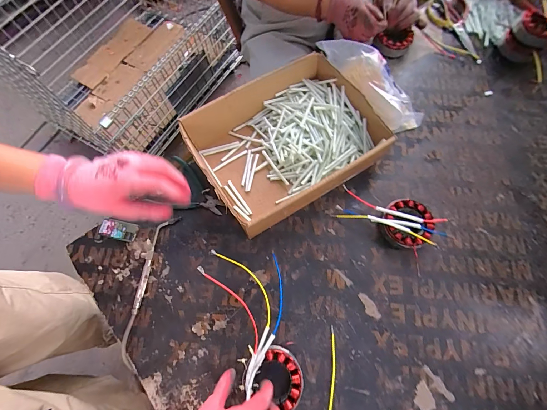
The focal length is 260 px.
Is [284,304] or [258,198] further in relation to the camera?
[258,198]

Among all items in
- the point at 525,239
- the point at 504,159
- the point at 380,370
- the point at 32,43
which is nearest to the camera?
the point at 380,370

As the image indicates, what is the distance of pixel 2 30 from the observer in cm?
98.2

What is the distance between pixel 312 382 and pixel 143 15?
1861mm

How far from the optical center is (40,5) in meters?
1.163

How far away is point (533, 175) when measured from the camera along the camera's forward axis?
527 mm

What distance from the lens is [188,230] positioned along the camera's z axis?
49.8 cm

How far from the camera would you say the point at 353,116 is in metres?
0.520

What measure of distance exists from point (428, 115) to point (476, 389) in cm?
50.8

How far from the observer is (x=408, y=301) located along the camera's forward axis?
17.77 inches

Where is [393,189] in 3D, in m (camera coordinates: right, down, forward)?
(0.239, -0.031, 0.519)

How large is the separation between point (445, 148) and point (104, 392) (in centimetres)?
95.4

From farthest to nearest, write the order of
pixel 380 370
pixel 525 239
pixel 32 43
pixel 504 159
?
pixel 32 43, pixel 504 159, pixel 525 239, pixel 380 370

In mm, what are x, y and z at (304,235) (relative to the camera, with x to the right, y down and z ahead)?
(58, 57, 488)

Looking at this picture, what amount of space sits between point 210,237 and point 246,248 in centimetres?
7.3

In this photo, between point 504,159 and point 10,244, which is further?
point 10,244

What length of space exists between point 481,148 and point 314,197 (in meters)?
0.379

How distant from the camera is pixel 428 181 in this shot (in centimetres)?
53.0

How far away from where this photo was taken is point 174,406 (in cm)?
40.2

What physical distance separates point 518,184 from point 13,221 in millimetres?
1730

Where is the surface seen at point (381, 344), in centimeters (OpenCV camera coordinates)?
(17.6, 22.8, 42.6)

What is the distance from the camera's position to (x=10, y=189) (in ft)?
0.977
